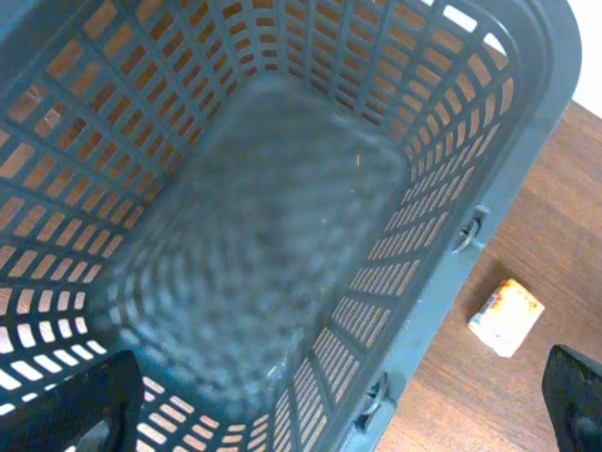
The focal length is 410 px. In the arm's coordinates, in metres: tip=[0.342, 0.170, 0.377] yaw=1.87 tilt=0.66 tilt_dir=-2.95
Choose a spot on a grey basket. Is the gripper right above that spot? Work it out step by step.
Grey basket: at (533, 75)
Spot straight below the gripper: (318, 322)
Gap right in the picture ≈ 0.121 m
Gap up in the picture ≈ 0.150 m
Picture right, in the arm's axes = (cos(yaw), sin(yaw)) = (cos(1.87), sin(1.87)) = (-0.295, 0.956)
Picture up, in the arm's axes = (-sin(yaw), cos(yaw)) = (-0.956, -0.295)
Move = gap right × picture right + gap up × picture up = 0.121 × (-0.295, 0.956) + 0.150 × (-0.956, -0.295) = (-0.179, 0.071) m
Target = tip + move = (0.342, 0.170) + (-0.179, 0.071) = (0.163, 0.241) m
Length of the move = √((-0.179)² + 0.071²) = 0.193 m
Lined up (within 0.02 m)? 0.193 ≥ 0.02, so no
